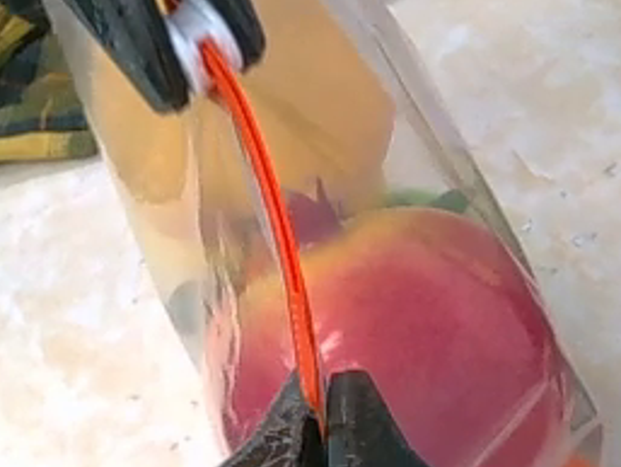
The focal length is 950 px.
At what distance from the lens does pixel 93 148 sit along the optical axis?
1.607ft

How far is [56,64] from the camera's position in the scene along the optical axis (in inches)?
20.73

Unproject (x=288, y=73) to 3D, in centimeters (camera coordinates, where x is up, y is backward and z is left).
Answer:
(3.7, -22.0, 0.5)

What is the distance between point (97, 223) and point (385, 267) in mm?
302

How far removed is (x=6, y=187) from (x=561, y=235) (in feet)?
0.924

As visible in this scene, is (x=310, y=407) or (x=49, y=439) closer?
(x=310, y=407)

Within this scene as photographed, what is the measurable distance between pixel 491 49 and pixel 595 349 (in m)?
0.171

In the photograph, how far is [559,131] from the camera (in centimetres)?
43.3

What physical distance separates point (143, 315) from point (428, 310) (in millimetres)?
266

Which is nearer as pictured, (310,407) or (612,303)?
(310,407)

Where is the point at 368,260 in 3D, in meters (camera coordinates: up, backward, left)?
(-0.005, -0.192, -0.012)

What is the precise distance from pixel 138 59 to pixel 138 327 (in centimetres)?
28.9

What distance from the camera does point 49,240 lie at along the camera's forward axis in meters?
0.470

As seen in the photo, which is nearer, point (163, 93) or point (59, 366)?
point (163, 93)

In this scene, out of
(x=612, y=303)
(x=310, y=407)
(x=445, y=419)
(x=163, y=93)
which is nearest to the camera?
(x=310, y=407)

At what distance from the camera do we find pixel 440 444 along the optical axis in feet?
0.574

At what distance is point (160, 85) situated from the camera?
0.156 m

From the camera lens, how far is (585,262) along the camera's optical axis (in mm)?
393

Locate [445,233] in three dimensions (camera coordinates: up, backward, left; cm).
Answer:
(0.0, -20.0, -2.9)

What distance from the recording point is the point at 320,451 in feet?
0.359

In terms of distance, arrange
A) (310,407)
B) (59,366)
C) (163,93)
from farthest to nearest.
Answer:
(59,366)
(163,93)
(310,407)

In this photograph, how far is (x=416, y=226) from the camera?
0.656 ft
